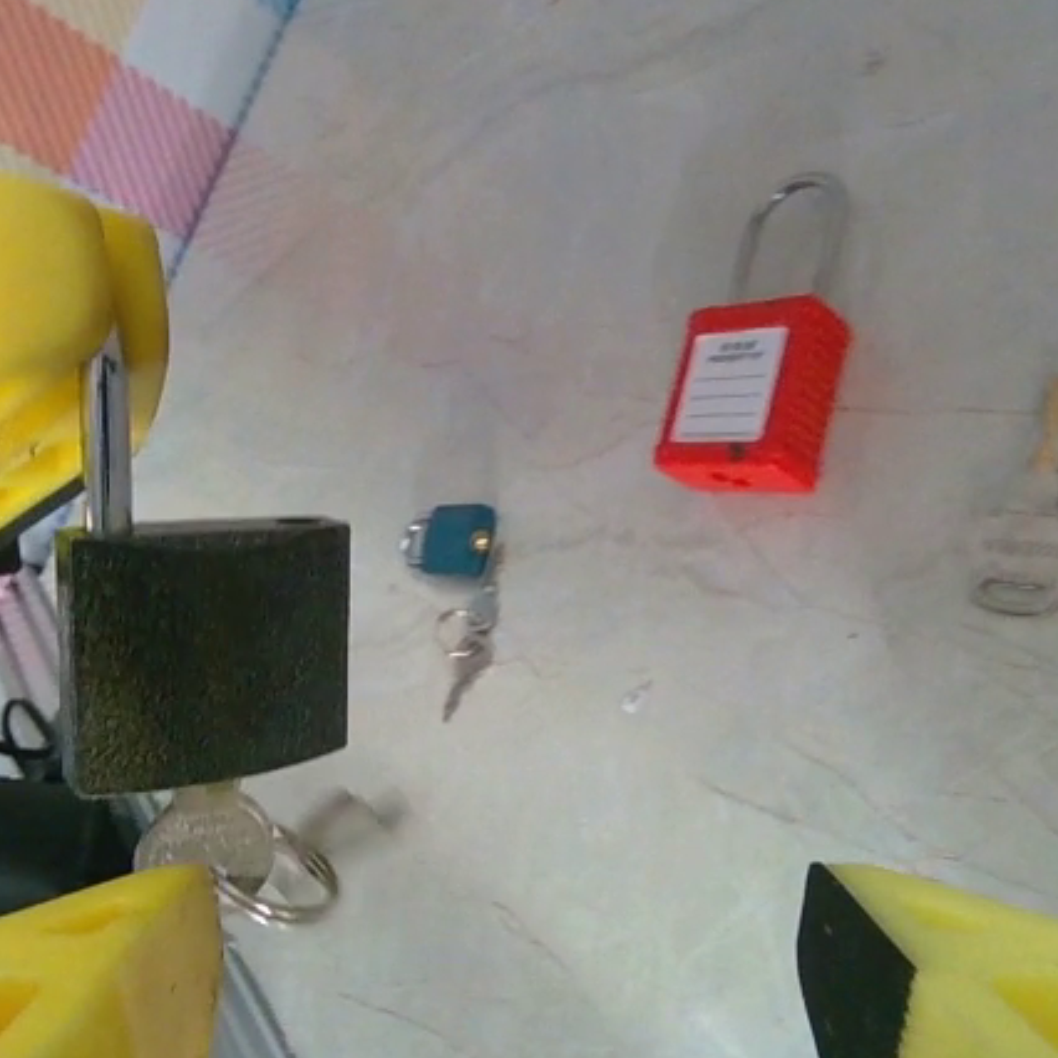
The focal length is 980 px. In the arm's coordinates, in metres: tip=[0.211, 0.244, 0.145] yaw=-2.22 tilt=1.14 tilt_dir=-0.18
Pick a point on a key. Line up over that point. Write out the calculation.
Key: pixel (209, 825)
Spot straight below the gripper: (1020, 983)
Offset right in the image ≈ -0.035 m
Offset up in the image ≈ 0.012 m
Image right, in the arm's axes = (cos(yaw), sin(yaw)) = (cos(-2.22), sin(-2.22)) = (-0.605, -0.797)
Image up, in the arm's axes = (-sin(yaw), cos(yaw)) = (0.797, -0.605)
Move = offset right · image right + offset up · image up = -0.035 · (-0.605, -0.797) + 0.012 · (0.797, -0.605) = (0.031, 0.021) m
New position = tip + move = (0.211, 0.244) + (0.031, 0.021) = (0.242, 0.265) m
Distance to move = √(0.031² + 0.021²) = 0.037 m
Lined up to begin with (within 0.02 m)? 0.037 ≥ 0.02, so no
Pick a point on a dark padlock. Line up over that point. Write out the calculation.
Dark padlock: pixel (202, 654)
Spot straight below the gripper: (1020, 983)
Offset right in the image ≈ -0.023 m
Offset up in the image ≈ 0.027 m
Image right, in the arm's axes = (cos(yaw), sin(yaw)) = (cos(-2.22), sin(-2.22)) = (-0.605, -0.797)
Image up, in the arm's axes = (-sin(yaw), cos(yaw)) = (0.797, -0.605)
Move = offset right · image right + offset up · image up = -0.023 · (-0.605, -0.797) + 0.027 · (0.797, -0.605) = (0.035, 0.002) m
New position = tip + move = (0.211, 0.244) + (0.035, 0.002) = (0.246, 0.246) m
Distance to move = √(0.035² + 0.002²) = 0.035 m
Lined up to begin with (within 0.02 m)? 0.035 ≥ 0.02, so no
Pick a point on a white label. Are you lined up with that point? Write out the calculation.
White label: pixel (741, 393)
Spot straight below the gripper: (1020, 983)
Offset right in the image ≈ -0.026 m
Offset up in the image ≈ 0.135 m
Image right, in the arm's axes = (cos(yaw), sin(yaw)) = (cos(-2.22), sin(-2.22)) = (-0.605, -0.797)
Image up, in the arm's axes = (-sin(yaw), cos(yaw)) = (0.797, -0.605)
Move = offset right · image right + offset up · image up = -0.026 · (-0.605, -0.797) + 0.135 · (0.797, -0.605) = (0.123, -0.061) m
New position = tip + move = (0.211, 0.244) + (0.123, -0.061) = (0.334, 0.183) m
Distance to move = √(0.123² + (-0.061)²) = 0.137 m
Lined up (within 0.02 m)? 0.137 ≥ 0.02, so no
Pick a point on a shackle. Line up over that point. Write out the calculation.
Shackle: pixel (108, 448)
Spot straight below the gripper: (1020, 983)
Offset right in the image ≈ -0.020 m
Offset up in the image ≈ 0.044 m
Image right, in the arm's axes = (cos(yaw), sin(yaw)) = (cos(-2.22), sin(-2.22)) = (-0.605, -0.797)
Image up, in the arm's axes = (-sin(yaw), cos(yaw)) = (0.797, -0.605)
Move = offset right · image right + offset up · image up = -0.020 · (-0.605, -0.797) + 0.044 · (0.797, -0.605) = (0.047, -0.011) m
New position = tip + move = (0.211, 0.244) + (0.047, -0.011) = (0.258, 0.233) m
Distance to move = √(0.047² + (-0.011)²) = 0.048 m
Lined up to begin with (within 0.02 m)? 0.048 ≥ 0.02, so no
